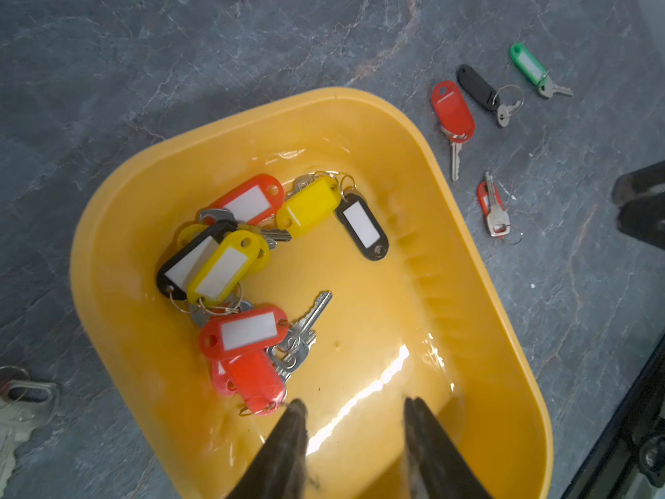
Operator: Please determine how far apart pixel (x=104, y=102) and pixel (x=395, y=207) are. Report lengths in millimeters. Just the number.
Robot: 181
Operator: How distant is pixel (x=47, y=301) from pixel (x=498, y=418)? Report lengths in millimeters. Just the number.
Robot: 274
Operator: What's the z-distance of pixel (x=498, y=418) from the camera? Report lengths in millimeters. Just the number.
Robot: 181
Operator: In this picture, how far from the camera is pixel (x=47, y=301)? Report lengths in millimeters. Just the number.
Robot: 155
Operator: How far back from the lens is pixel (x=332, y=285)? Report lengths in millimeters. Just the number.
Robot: 189
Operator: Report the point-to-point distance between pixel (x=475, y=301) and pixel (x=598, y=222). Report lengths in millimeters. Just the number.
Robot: 235
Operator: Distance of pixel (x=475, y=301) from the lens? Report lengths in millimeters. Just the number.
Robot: 162
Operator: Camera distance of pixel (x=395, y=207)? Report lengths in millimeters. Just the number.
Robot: 189
